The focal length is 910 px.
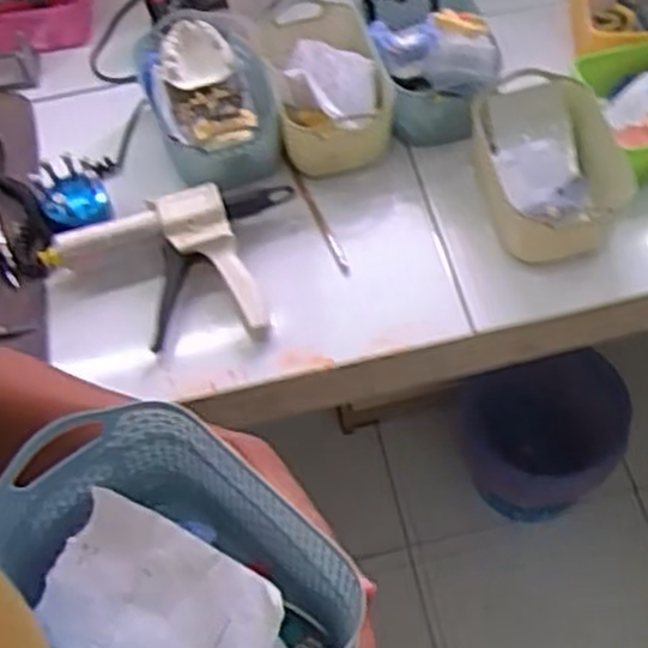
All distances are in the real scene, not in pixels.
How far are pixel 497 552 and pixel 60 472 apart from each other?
116.5cm

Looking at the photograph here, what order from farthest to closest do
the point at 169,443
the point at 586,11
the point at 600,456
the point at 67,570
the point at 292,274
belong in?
the point at 600,456 → the point at 586,11 → the point at 292,274 → the point at 169,443 → the point at 67,570

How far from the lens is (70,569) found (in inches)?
16.82

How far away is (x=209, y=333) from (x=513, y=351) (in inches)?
11.31

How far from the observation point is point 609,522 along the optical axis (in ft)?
4.902

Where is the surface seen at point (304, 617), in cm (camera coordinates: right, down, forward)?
(-0.9, 14.3, 44.8)

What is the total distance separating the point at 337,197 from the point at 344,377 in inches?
8.06

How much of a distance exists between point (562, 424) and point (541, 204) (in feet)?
2.284

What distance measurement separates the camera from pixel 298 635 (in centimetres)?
45.0

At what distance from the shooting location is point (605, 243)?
84.4 cm

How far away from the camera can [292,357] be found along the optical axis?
2.676 feet

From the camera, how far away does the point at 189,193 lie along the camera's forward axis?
83.9 centimetres

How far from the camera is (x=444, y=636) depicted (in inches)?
56.81

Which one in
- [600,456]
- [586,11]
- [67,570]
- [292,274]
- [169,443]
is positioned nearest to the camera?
[67,570]

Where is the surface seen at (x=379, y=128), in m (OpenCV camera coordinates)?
(0.053, -0.187, 0.868)

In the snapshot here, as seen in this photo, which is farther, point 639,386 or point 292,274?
point 639,386

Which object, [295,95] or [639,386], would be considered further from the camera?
[639,386]

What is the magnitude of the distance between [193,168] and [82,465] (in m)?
0.493

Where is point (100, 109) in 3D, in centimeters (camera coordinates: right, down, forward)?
(-23.8, -22.9, 98.8)

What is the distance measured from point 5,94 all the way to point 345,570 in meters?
0.765

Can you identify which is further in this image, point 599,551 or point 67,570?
point 599,551

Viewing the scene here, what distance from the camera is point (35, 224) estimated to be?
2.854ft

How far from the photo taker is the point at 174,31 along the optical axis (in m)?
0.924
